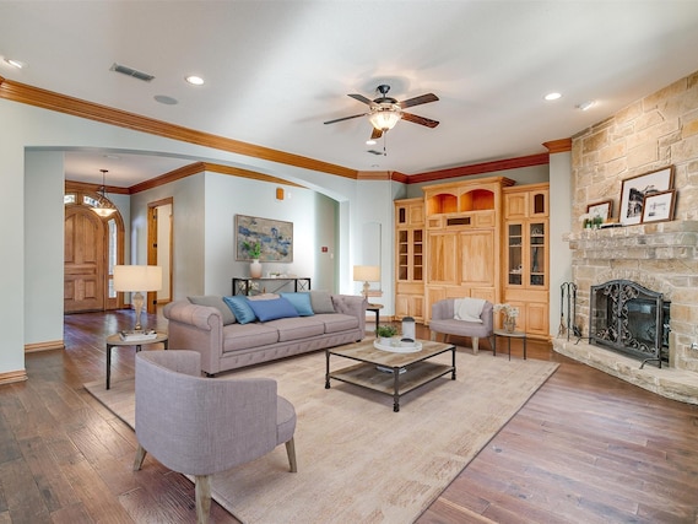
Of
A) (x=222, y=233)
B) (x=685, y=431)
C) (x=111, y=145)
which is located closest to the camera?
(x=685, y=431)

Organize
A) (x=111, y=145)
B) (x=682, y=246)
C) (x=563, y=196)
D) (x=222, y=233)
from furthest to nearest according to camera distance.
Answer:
1. (x=222, y=233)
2. (x=563, y=196)
3. (x=111, y=145)
4. (x=682, y=246)

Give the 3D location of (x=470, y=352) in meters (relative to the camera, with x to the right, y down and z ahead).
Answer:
(1.63, 1.22, 4.99)

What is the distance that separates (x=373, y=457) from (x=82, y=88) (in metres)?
4.34

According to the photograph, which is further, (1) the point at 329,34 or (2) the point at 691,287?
(2) the point at 691,287

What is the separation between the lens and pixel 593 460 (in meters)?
2.35

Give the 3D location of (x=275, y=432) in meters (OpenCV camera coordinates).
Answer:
(-0.39, 0.92, 2.00)

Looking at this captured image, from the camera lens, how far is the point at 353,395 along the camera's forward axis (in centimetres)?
344

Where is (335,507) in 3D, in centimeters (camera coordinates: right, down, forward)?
(-7, 125, 190)

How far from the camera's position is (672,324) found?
3.72 m

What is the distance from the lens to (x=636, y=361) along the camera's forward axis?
12.9 ft

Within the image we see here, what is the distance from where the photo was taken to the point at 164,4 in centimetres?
251

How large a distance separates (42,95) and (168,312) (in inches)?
100

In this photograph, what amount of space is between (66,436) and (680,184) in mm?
5754

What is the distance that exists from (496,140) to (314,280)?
4.78 metres

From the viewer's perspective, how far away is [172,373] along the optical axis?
1778 millimetres

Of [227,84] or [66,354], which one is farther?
[66,354]

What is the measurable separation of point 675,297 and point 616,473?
2.41 m

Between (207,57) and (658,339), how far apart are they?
199 inches

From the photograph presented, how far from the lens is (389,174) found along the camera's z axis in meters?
7.39

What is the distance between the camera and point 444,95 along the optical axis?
3877mm

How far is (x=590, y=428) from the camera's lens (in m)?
2.79
